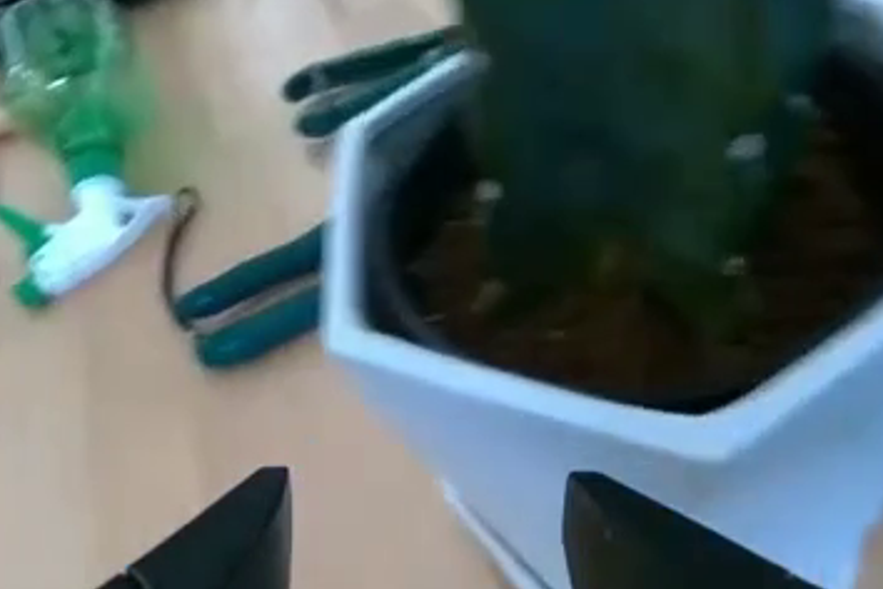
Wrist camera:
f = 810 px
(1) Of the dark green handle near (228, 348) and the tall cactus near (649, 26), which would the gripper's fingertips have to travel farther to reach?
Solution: the dark green handle
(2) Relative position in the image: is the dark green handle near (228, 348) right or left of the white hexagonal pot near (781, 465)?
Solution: left
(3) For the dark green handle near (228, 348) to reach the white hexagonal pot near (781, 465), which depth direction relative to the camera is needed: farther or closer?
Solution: closer
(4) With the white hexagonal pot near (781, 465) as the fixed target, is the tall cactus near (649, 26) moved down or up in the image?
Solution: down
